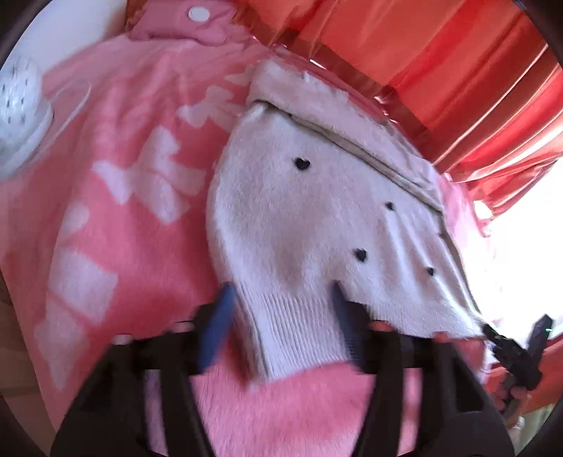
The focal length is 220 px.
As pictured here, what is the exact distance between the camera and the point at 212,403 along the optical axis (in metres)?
0.113

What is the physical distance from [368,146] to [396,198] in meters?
0.100

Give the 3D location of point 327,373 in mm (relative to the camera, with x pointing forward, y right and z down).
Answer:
(159, 43, 129)

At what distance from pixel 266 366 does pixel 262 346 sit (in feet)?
0.053

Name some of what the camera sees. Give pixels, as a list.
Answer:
- white snap (198, 13)

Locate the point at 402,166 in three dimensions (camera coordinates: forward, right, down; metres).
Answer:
(0.350, 0.232, -0.120)

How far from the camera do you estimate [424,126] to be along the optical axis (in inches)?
20.05

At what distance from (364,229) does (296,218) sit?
0.318ft

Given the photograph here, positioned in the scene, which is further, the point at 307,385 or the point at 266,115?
the point at 266,115

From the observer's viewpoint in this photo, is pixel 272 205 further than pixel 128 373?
Yes

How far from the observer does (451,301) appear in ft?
0.893

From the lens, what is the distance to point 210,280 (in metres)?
0.156

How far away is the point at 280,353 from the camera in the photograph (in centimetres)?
14.6

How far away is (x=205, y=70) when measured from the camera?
0.281m

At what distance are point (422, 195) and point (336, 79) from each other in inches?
15.30

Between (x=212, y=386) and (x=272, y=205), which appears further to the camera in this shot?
(x=272, y=205)

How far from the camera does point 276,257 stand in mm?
183

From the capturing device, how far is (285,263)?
185mm
